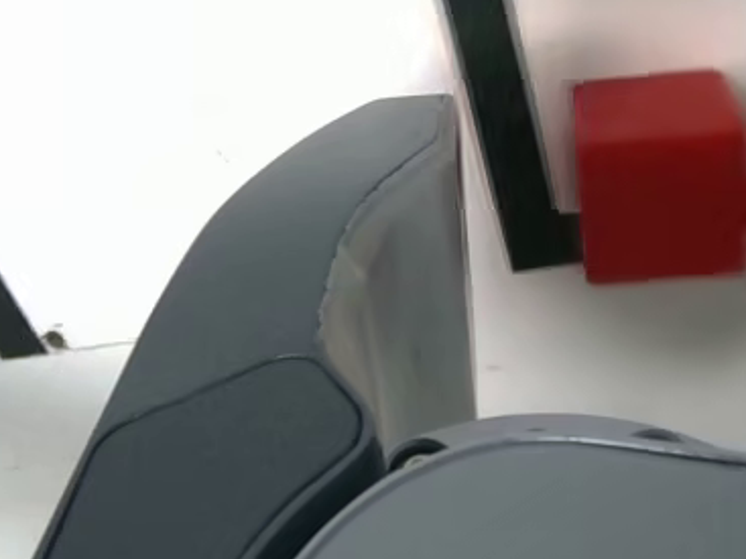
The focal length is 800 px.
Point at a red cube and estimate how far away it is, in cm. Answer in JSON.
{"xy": [663, 141], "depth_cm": 18.3}
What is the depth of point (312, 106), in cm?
22.7
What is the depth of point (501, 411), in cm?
27.3
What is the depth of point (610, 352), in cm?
25.7
